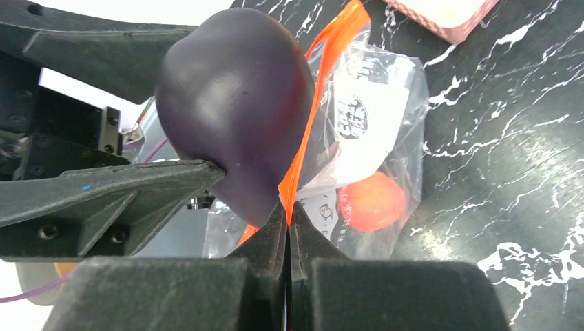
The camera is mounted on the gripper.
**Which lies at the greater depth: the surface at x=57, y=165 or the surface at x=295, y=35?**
surface at x=295, y=35

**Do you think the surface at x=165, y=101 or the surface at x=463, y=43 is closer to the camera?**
surface at x=165, y=101

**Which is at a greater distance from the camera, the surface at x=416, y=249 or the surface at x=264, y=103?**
surface at x=416, y=249

